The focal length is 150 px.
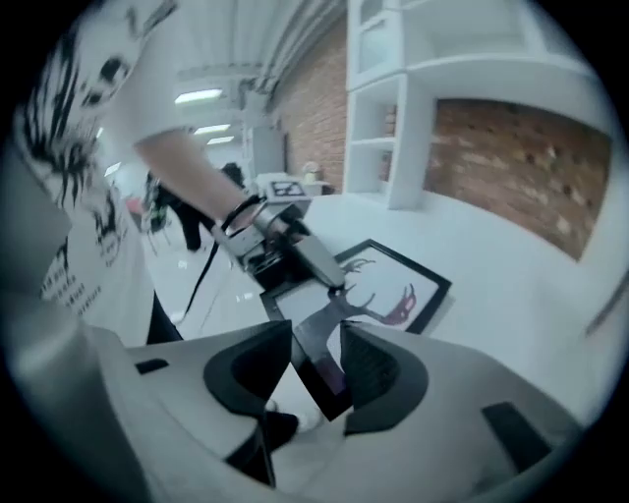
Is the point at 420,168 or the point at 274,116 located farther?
the point at 274,116

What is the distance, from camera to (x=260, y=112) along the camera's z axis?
2.738m

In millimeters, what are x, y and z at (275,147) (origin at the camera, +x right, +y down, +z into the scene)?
(-644, -1653, 2170)

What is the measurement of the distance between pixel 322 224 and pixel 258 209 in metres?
0.238

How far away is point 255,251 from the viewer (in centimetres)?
16.9

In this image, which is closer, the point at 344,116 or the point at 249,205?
the point at 249,205

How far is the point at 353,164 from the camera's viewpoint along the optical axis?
0.650 meters

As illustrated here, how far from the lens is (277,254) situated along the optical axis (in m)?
0.191

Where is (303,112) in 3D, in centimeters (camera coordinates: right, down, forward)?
(-13.6, -165.9, 145.8)

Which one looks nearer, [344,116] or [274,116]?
[344,116]

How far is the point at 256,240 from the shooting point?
17.1cm

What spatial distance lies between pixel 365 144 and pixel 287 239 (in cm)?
61.7

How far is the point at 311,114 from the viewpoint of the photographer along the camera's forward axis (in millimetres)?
1336

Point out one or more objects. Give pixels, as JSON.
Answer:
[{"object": "desk", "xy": [491, 246]}]

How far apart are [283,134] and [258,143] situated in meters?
0.457

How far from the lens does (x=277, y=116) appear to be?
2268 mm

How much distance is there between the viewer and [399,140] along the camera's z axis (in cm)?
38.2

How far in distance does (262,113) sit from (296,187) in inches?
166.97
